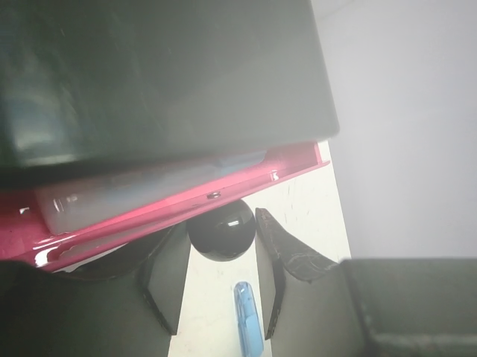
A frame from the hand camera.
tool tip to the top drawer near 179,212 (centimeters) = 3
